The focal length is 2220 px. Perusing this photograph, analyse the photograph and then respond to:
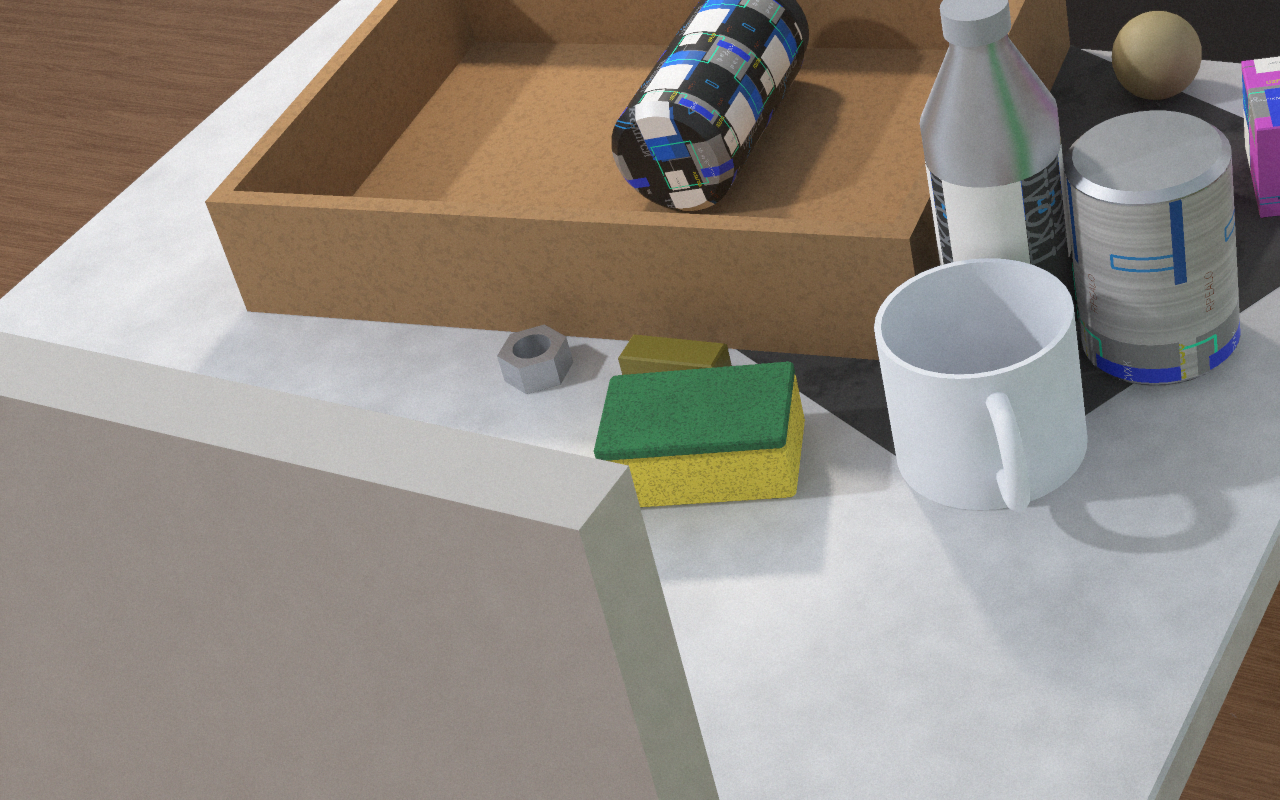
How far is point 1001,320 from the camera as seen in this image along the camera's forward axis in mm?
1034

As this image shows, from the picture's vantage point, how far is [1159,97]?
1.22 metres

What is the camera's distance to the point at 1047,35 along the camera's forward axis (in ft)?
4.09

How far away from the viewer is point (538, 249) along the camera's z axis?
44.78 inches

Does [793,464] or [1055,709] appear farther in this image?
[793,464]

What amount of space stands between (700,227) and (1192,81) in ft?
1.09

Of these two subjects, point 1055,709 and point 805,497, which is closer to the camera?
point 1055,709

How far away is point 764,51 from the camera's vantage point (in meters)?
1.24

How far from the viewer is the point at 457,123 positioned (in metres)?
1.36

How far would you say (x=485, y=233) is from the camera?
1.14 meters

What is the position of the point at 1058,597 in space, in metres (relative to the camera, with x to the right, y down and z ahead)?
(0.179, 0.084, 0.946)

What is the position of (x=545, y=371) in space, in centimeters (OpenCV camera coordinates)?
(-4.8, -1.5, 113.1)

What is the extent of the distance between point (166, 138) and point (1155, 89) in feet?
5.77

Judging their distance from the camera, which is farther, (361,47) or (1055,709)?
(361,47)

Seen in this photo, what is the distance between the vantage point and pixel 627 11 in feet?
4.54

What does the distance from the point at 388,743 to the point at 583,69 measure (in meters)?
0.91

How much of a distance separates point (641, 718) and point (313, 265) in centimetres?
77.4

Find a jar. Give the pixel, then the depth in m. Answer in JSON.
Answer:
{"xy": [709, 100], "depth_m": 1.198}

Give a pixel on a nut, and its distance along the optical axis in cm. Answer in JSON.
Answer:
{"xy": [535, 359], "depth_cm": 113.1}
